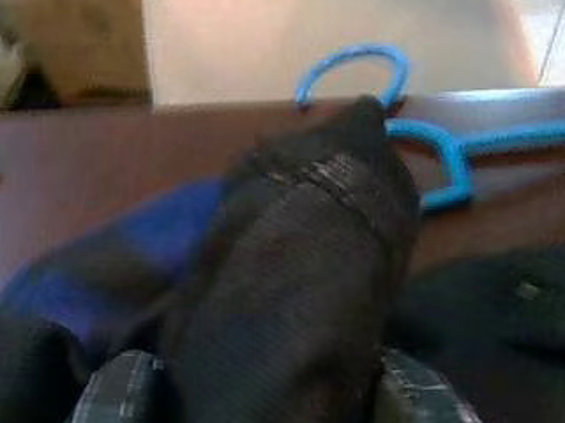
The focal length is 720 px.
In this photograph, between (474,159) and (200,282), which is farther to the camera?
(474,159)

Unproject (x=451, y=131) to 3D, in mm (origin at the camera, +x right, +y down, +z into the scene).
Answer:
(76, -36, 347)

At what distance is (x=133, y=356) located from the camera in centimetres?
9.3

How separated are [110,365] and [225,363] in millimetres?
16

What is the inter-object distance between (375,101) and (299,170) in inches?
1.13

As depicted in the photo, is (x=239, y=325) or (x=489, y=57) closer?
(x=239, y=325)

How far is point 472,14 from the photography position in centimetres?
49.0

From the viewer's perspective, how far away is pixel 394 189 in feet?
0.355

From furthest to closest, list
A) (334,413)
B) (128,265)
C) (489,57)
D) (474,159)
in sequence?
(489,57) > (474,159) > (128,265) > (334,413)

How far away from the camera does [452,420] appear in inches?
3.12

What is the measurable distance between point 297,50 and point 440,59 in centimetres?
12.1

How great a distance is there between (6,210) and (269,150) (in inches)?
14.38

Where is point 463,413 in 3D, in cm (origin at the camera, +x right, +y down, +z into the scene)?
(2.0, 2.3, 8.1)

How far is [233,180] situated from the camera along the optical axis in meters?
0.112

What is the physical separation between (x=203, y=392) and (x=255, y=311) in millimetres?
12

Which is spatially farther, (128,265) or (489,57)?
(489,57)

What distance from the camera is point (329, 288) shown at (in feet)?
0.302

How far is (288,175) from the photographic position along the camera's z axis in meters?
0.104

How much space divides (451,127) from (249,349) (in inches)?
10.96

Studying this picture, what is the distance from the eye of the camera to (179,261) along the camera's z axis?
116 millimetres

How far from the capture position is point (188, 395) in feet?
0.293

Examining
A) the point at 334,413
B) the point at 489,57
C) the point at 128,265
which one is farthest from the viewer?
the point at 489,57

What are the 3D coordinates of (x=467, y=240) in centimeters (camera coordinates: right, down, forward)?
(7.4, 1.2, 30.1)
